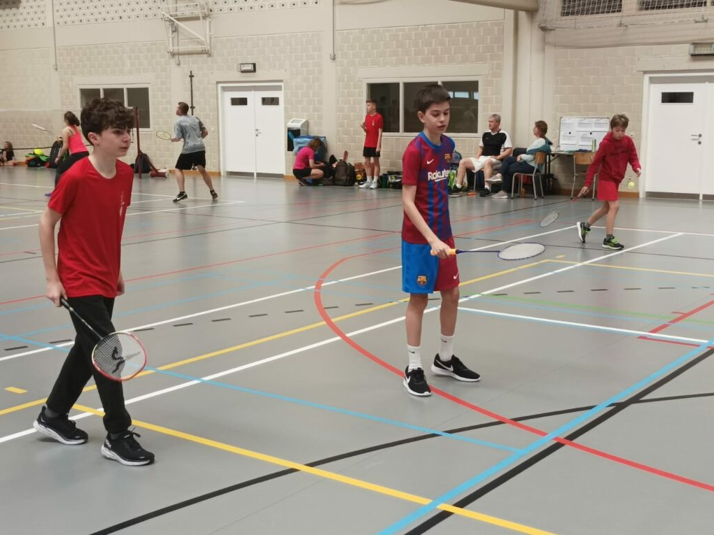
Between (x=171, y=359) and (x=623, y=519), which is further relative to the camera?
(x=171, y=359)

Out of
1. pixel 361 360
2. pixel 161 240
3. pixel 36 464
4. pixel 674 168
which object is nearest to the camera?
pixel 36 464

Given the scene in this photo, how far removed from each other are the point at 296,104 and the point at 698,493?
20124 mm

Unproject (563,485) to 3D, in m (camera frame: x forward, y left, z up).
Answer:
(3.73, -0.93, -0.98)

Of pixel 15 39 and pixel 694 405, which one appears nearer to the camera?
pixel 694 405

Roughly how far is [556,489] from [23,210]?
14.0 m

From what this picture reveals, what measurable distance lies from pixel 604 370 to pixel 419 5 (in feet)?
53.1

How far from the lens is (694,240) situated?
11.7 meters

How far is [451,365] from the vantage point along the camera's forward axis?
543 centimetres

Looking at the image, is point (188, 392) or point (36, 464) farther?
point (188, 392)

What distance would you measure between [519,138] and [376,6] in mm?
5063

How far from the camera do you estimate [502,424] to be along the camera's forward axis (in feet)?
14.9

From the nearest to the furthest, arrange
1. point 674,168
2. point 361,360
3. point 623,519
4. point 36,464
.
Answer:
point 623,519 → point 36,464 → point 361,360 → point 674,168

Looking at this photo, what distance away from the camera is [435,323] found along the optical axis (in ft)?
22.9

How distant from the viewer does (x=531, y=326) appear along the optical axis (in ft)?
22.3

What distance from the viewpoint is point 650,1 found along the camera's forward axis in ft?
56.7

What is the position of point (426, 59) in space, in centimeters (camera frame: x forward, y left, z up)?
(2017, -169, 505)

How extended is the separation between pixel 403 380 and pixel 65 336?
2861 mm

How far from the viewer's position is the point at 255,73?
2333 cm

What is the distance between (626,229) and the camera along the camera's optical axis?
12.9m

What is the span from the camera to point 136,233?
40.7 feet

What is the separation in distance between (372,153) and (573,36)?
536 cm

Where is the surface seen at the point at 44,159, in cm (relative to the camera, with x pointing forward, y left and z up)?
(2800, 1055, 366)
